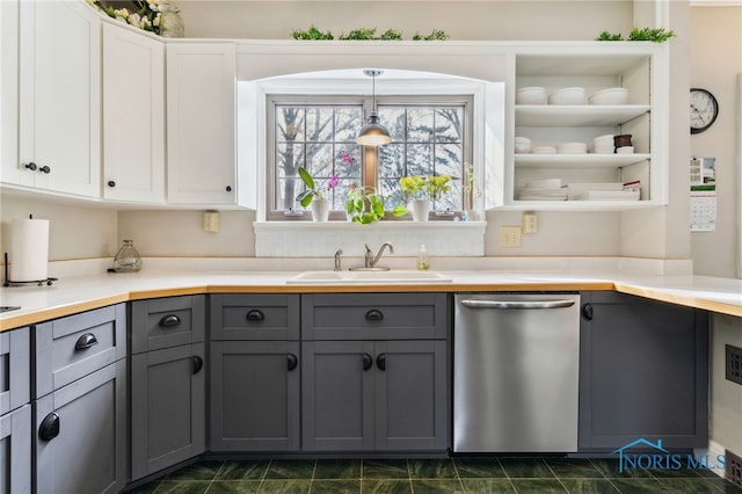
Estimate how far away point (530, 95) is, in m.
2.236
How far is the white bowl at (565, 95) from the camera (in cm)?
222.9
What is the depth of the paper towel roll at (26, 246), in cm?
166.1
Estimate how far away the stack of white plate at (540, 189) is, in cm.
225.2
